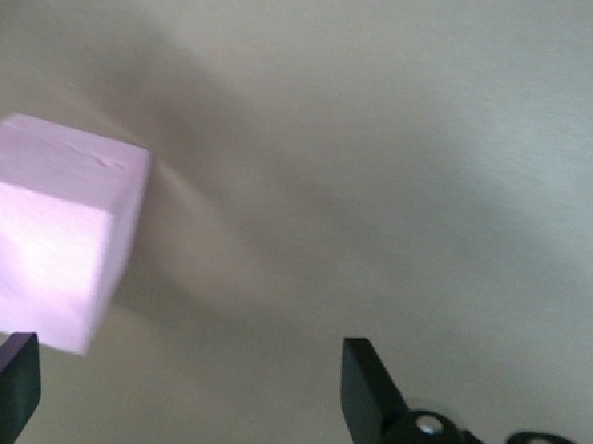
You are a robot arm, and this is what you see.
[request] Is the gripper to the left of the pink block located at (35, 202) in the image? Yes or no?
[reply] no
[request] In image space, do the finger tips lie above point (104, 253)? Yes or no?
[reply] no
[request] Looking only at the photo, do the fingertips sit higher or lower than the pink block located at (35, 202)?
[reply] lower
